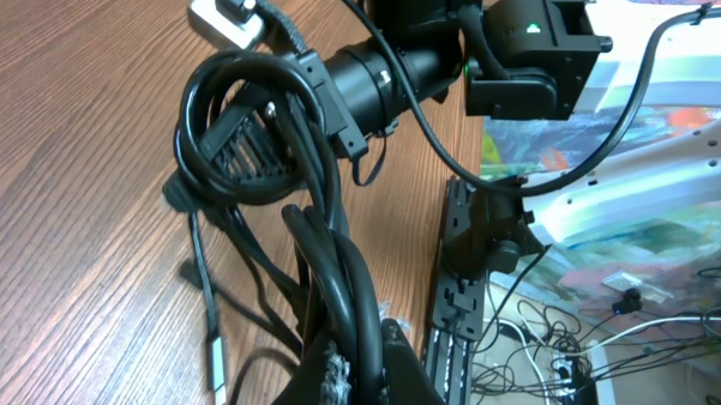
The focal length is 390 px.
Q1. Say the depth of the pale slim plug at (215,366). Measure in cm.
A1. It's about 38.3 cm away.

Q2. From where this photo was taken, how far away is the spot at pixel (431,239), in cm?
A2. Roughly 55.6 cm from the viewpoint.

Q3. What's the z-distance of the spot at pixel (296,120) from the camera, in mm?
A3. Roughly 169 mm.

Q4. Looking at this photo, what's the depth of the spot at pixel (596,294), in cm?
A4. Roughly 152.3 cm from the viewpoint.

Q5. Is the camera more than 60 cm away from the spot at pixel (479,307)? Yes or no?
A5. No

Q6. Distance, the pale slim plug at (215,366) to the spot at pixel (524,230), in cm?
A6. About 33.4 cm apart.

